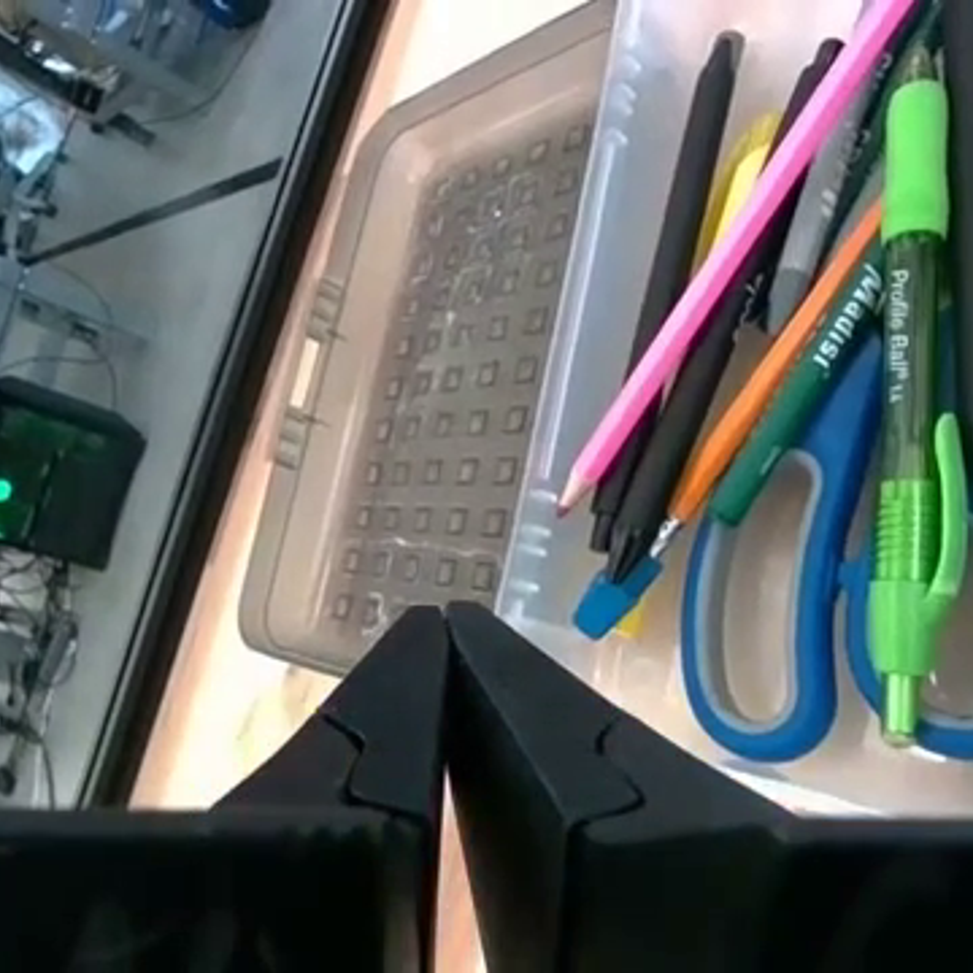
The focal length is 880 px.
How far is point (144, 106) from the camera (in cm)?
355.0
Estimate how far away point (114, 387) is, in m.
3.178
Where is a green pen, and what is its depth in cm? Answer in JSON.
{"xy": [922, 501], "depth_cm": 15.7}
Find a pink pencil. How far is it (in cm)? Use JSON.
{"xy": [760, 198], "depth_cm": 19.4}
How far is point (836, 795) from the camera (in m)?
0.166
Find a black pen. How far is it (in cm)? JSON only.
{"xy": [706, 117], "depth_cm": 22.9}
